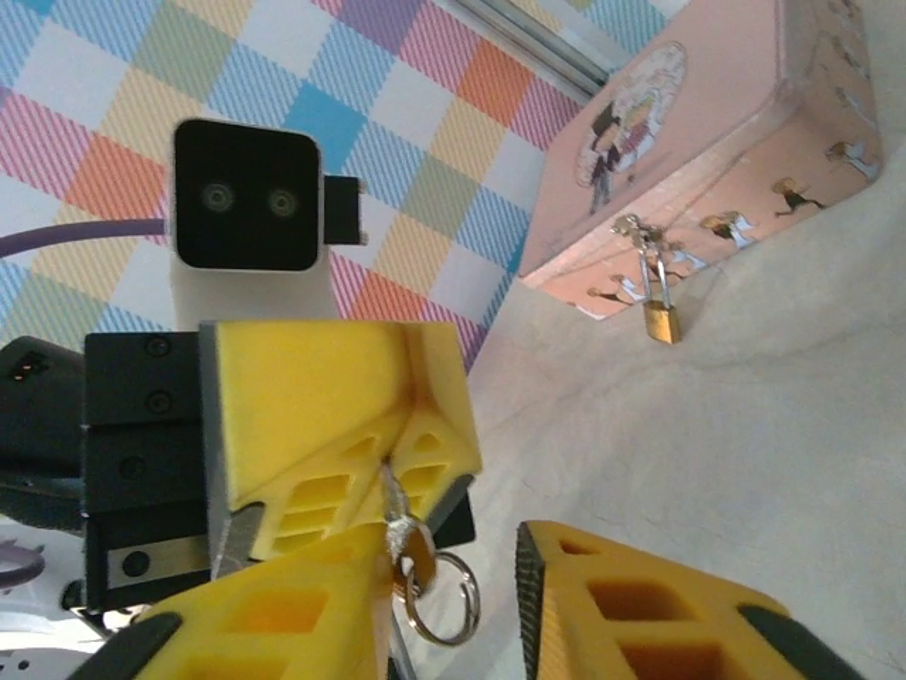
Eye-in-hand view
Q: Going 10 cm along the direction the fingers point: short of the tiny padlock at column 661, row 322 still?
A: Yep
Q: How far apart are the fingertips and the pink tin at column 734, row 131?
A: 29.9 cm from the fingertips.
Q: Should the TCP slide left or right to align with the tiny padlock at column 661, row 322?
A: From what I can see, right.
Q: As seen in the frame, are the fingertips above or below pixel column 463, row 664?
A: The fingertips appear above pixel column 463, row 664 in the frame.
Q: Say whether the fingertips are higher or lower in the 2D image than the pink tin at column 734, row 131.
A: In the 2D image, the fingertips appear lower than the pink tin at column 734, row 131.
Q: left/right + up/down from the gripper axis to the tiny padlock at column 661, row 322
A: It's 14.9 cm to the right and 8.8 cm down in the gripper's frame.
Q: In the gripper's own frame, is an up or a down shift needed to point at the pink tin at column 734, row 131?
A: In gripper coordinates, the vertical direction toward the pink tin at column 734, row 131 is up.
